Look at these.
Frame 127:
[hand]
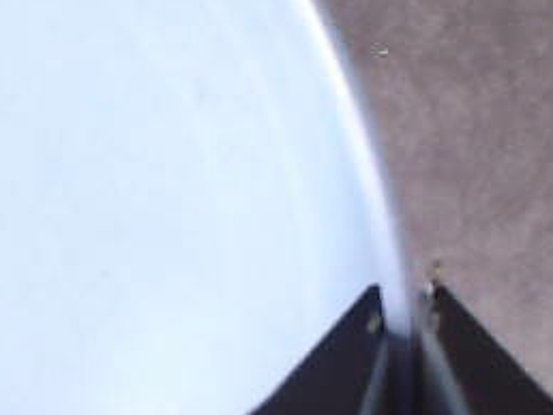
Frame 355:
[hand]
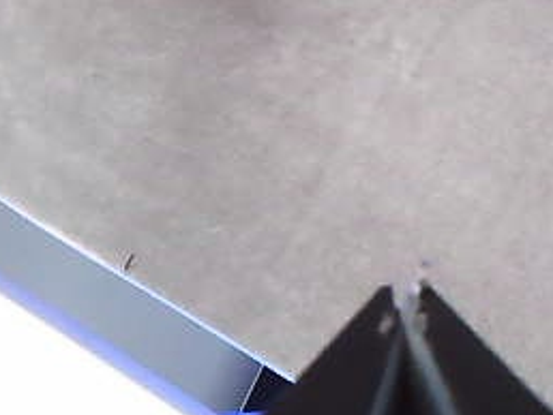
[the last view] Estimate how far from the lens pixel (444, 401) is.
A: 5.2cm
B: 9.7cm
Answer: B
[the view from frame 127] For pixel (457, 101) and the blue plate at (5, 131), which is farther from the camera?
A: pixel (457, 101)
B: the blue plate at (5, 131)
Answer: A
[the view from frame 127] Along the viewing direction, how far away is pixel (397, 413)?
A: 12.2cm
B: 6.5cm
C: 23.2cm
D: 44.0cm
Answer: A
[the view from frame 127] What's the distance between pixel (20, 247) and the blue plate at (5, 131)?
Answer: 2.2cm
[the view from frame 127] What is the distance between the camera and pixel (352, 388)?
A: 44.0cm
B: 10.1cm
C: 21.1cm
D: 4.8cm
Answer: B
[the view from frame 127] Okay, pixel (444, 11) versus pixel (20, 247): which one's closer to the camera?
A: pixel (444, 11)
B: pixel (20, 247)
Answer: B
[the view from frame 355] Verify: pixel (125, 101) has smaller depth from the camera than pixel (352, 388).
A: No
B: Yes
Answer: A
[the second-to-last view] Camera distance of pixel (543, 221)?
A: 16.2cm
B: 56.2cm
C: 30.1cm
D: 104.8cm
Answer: C
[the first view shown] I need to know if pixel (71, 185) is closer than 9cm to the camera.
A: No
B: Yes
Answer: A
